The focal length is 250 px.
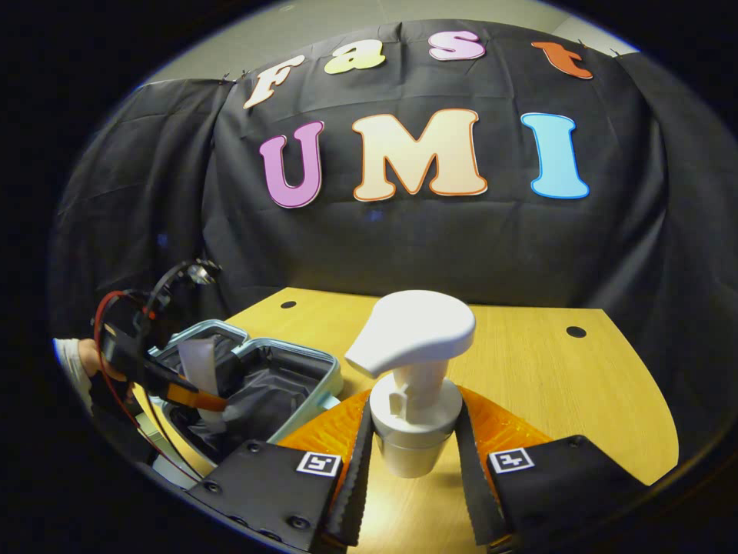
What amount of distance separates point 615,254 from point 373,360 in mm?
830

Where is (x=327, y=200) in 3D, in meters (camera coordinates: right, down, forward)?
(-0.140, -0.272, 0.739)

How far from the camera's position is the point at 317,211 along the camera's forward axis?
76.2cm

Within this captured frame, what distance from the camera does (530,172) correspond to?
1.660 ft

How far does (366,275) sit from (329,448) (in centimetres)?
71.4

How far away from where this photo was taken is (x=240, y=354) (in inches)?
16.55

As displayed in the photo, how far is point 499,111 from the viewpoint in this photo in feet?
1.587

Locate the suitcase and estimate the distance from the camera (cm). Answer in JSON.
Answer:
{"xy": [307, 370], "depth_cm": 41.6}

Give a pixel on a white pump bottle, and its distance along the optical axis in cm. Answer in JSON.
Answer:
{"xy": [413, 362], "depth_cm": 7.9}

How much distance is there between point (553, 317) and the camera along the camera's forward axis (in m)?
0.537

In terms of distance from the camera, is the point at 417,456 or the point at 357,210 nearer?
the point at 417,456

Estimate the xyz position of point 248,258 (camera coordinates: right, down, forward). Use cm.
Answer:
(-51.7, -9.2, 95.6)

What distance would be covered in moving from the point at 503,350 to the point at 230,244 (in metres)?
1.098

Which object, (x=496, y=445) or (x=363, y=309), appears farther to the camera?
(x=363, y=309)

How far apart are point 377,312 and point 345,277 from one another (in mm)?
726

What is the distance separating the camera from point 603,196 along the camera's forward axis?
423 millimetres

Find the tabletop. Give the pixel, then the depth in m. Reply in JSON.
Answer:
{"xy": [574, 385], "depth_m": 0.296}

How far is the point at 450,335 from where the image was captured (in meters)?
0.079

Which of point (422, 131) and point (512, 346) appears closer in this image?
point (512, 346)

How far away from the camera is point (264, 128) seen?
750 mm
